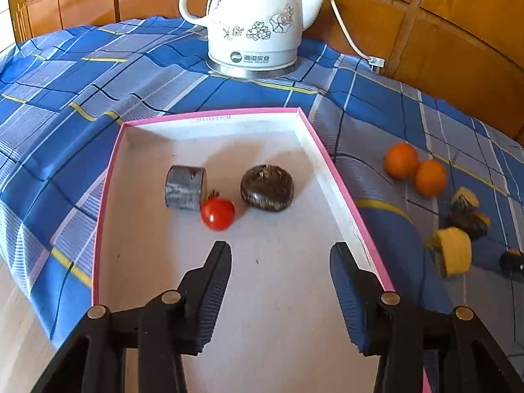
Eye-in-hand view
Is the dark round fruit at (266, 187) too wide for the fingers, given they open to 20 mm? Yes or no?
yes
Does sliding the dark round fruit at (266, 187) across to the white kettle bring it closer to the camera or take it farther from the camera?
farther
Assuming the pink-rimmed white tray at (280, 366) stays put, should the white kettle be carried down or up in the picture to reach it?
down
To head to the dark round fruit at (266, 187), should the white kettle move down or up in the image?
down
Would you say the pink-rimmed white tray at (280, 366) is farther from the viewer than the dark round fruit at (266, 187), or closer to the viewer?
closer
